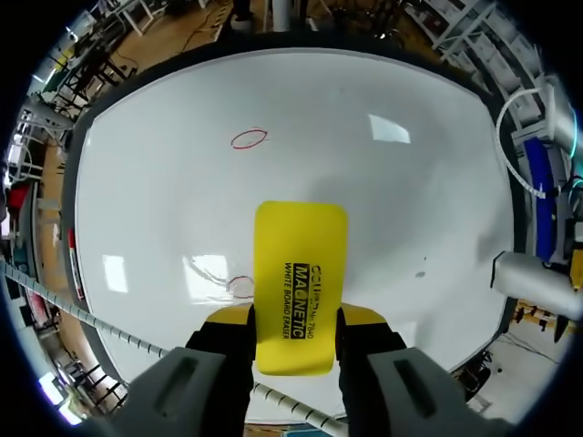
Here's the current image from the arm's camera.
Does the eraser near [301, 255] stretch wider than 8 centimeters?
no

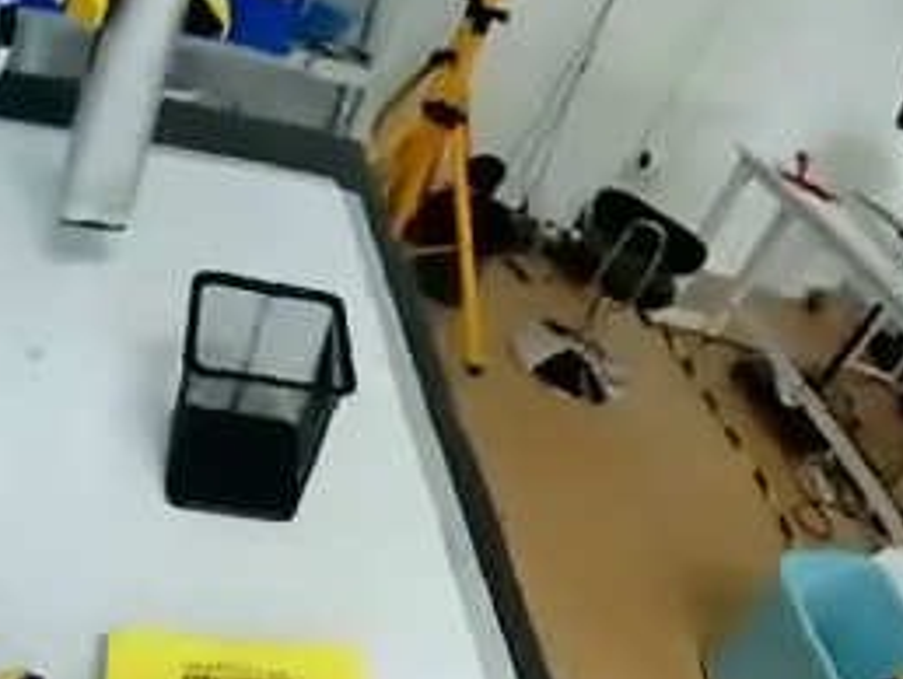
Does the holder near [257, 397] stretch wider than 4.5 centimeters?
yes

